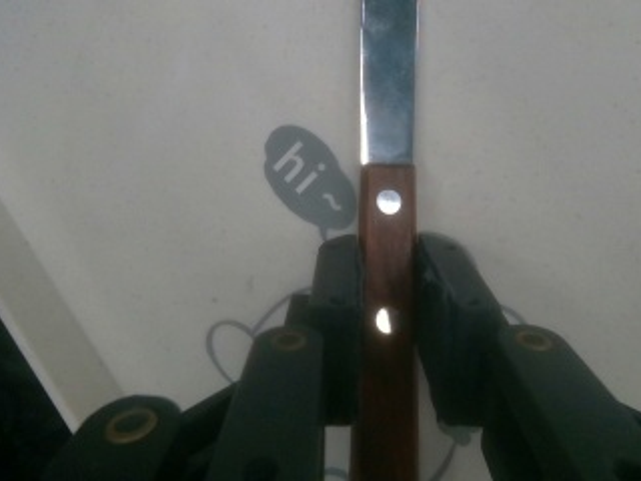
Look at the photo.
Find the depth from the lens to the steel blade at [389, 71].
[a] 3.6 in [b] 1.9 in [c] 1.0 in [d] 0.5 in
a
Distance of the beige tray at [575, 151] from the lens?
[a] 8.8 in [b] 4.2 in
b
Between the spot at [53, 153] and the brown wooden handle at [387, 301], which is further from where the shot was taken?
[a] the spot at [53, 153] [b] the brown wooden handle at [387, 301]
a
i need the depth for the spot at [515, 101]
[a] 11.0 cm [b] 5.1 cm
a
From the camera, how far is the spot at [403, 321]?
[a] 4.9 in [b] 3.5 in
b
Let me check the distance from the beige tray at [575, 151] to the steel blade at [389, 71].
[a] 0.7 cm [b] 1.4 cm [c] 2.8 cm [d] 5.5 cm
d
